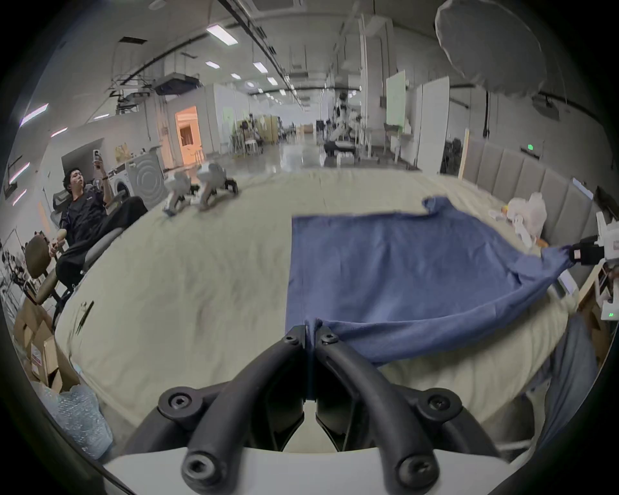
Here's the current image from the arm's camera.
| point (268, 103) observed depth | 517 centimetres. |
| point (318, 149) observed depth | 463 centimetres. |
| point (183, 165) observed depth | 512 centimetres. |
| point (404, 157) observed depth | 341 centimetres. |
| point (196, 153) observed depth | 522 centimetres. |
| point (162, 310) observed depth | 26 centimetres. |
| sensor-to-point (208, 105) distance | 436 centimetres. |
